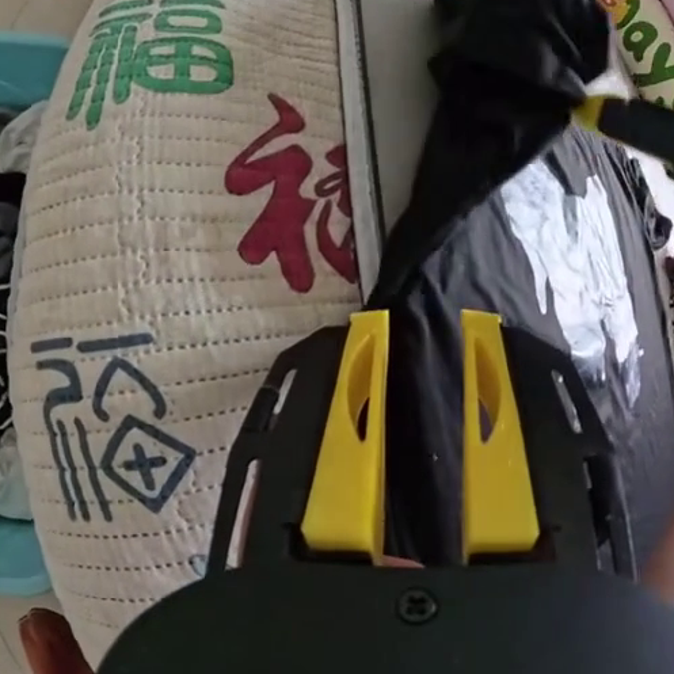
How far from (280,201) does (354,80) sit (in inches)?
4.06

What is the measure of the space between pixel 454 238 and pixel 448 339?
0.062 meters

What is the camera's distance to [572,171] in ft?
1.031

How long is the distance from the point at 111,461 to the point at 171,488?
2.6cm

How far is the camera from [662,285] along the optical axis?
1.541 feet

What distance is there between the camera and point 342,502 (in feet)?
0.232

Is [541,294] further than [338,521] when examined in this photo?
Yes

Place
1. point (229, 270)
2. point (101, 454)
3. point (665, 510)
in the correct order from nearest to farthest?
point (101, 454)
point (229, 270)
point (665, 510)

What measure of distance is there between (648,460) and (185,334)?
17.98 inches

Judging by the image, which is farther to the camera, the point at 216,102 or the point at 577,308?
the point at 577,308

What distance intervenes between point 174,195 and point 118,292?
0.048 metres

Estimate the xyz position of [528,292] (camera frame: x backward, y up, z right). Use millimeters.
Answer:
(-237, 30, 130)

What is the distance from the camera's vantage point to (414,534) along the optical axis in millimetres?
170

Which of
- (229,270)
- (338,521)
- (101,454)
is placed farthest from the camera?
(229,270)

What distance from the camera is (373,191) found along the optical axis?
0.198 meters

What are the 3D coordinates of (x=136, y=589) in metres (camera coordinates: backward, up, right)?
(-0.129, -0.102, -0.088)

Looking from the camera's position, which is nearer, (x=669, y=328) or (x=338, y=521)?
(x=338, y=521)

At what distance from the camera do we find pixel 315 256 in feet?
0.605

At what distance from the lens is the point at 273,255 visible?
175 millimetres

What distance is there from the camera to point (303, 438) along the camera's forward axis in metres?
0.084

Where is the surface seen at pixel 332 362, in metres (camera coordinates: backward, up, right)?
(-0.102, -0.007, -0.001)

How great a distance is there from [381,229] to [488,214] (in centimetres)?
8.6

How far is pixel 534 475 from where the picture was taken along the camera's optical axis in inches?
2.60
